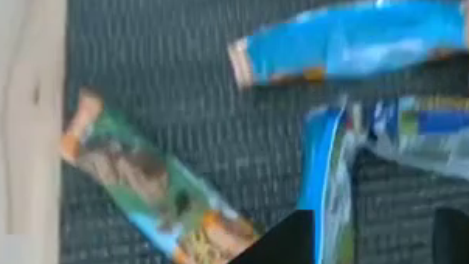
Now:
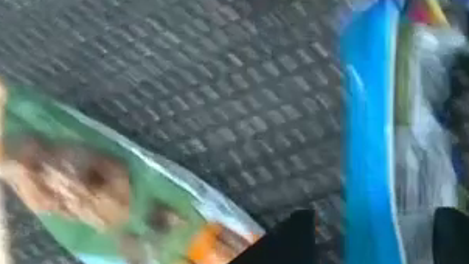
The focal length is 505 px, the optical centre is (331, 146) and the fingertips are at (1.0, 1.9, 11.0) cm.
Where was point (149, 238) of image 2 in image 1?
[178, 211]
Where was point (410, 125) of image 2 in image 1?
[335, 177]
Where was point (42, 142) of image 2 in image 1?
[121, 145]
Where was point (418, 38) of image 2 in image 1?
[345, 134]
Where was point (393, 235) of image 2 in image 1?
[318, 224]
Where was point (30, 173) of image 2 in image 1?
[108, 161]
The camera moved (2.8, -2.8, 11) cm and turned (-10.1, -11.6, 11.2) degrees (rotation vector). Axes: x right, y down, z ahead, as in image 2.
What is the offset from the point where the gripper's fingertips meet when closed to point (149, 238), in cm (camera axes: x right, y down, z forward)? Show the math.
Same point in image 1: (178, 211)
Lens distortion: small
With the camera's turn undone = (178, 211) rotated by (10.1, 11.6, -11.2) degrees = (291, 139)
Shift in x = 291 − 149 = 142 px
Pixels from centre = 291 − 331 = -40 px
Depth = (focal length × move right − pixels from centre × move ahead) ÷ shift = (505 × 2.8 − (-40) × 11) ÷ 142 = (1414 − (-440)) ÷ 142 = 1854 ÷ 142 = 13.1 cm
Right of the camera = (x − centre x) × depth ÷ focal length = (149 − 331) × 13.1 ÷ 505 = -4.7 cm
Down from the camera = (y − centre y) × depth ÷ focal length = (238 − 146) × 13.1 ÷ 505 = 2.4 cm
Offset = (right, down, depth) − fingertips = (-4.7, 2.4, 13.1) − (1.0, 1.9, 11.0) = (-5.7, 0.5, 2.1) cm
Would closing now pinch that exact spot? no
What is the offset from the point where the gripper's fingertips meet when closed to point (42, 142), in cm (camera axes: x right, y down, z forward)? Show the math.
Same point in image 1: (121, 145)
Lens distortion: small
With the camera's turn undone = (121, 145) rotated by (10.1, 11.6, -11.2) degrees = (226, 87)
Shift in x = 226 − 42 = 184 px
Pixels from centre = 226 − 331 = -105 px
Depth = (focal length × move right − pixels from centre × move ahead) ÷ shift = (505 × 2.8 − (-105) × 11) ÷ 184 = (1414 − (-1155)) ÷ 184 = 2569 ÷ 184 = 14.0 cm
Right of the camera = (x − centre x) × depth ÷ focal length = (42 − 331) × 14.0 ÷ 505 = -8.0 cm
Down from the camera = (y − centre y) × depth ÷ focal length = (142 − 146) × 14.0 ÷ 505 = -0.1 cm
Offset = (right, down, depth) − fingertips = (-8.0, -0.1, 14.0) − (1.0, 1.9, 11.0) = (-9.0, -2.0, 3.0) cm
Would closing now pinch that exact spot? no
